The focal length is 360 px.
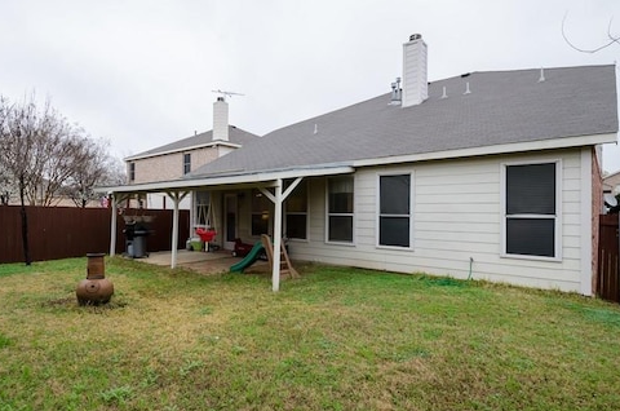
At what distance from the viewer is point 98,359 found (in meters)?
3.38

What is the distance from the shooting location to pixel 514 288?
6603 millimetres

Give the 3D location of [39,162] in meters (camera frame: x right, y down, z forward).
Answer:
(-12.19, -1.95, 15.29)

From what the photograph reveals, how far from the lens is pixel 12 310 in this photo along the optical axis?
15.8ft

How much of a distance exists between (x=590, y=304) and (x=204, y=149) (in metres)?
16.6

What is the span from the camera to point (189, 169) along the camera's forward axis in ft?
63.5

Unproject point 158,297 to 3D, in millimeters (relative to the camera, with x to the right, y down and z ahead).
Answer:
(-2668, 1616, 6053)

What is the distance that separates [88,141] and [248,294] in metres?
18.8

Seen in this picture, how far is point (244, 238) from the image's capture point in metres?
11.6

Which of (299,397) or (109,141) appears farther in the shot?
(109,141)

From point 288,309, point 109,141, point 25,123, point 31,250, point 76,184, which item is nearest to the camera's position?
point 288,309

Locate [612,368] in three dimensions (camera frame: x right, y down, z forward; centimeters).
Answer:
(273, 150, 357)

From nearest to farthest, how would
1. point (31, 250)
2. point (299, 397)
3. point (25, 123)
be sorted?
point (299, 397) < point (31, 250) < point (25, 123)

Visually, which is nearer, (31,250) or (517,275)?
(517,275)

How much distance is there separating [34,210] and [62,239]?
1.24 metres

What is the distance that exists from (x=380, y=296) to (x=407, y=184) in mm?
3038

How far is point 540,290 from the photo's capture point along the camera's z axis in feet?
21.3

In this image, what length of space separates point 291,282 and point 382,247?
2.26 m

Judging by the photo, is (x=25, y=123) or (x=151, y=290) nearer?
(x=151, y=290)

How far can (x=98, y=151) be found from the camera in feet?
76.1

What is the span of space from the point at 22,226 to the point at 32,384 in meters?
8.30

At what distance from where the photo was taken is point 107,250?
1172cm

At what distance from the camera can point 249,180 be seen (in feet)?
23.3
